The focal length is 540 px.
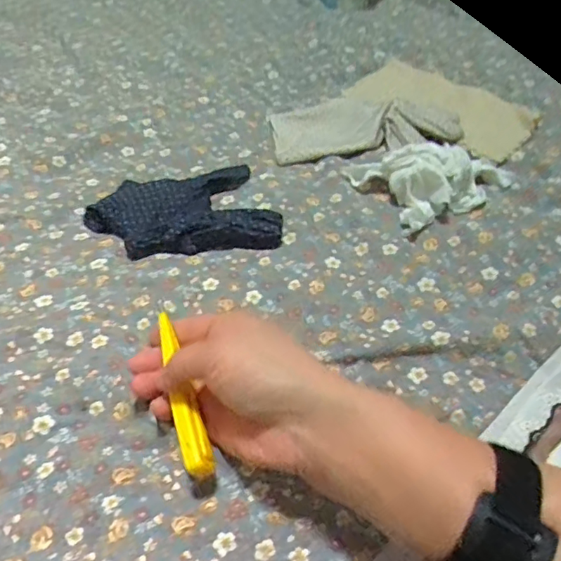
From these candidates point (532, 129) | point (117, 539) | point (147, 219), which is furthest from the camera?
point (532, 129)

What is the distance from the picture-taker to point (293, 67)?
0.644 m

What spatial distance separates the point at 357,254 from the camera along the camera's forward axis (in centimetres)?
43.0

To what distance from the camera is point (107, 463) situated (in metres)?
0.319

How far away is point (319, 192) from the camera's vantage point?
18.74 inches

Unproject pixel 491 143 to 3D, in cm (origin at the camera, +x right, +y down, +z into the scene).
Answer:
(18.7, -12.2, 48.4)

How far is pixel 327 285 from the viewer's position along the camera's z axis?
41.3 centimetres

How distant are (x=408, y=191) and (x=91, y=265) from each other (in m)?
0.262

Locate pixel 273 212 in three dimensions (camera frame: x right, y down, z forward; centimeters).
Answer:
(-0.6, -5.6, 45.0)

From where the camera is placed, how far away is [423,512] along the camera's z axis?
243 millimetres

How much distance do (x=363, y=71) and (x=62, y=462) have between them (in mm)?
500

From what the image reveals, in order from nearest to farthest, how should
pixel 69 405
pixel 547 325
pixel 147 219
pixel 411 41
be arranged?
pixel 69 405 → pixel 547 325 → pixel 147 219 → pixel 411 41

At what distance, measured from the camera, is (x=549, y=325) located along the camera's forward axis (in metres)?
0.384

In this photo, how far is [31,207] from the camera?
0.481 metres

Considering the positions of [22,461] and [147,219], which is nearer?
[22,461]

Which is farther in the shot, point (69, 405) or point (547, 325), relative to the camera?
point (547, 325)

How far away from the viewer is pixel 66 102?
0.606m

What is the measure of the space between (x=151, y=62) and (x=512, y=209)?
450 mm

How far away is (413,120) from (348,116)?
6.4cm

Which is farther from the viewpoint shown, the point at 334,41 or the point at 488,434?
the point at 334,41

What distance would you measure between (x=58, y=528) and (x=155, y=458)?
6.2 cm

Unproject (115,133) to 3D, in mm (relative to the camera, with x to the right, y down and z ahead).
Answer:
(-170, -151, 562)

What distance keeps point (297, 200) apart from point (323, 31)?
1.099ft
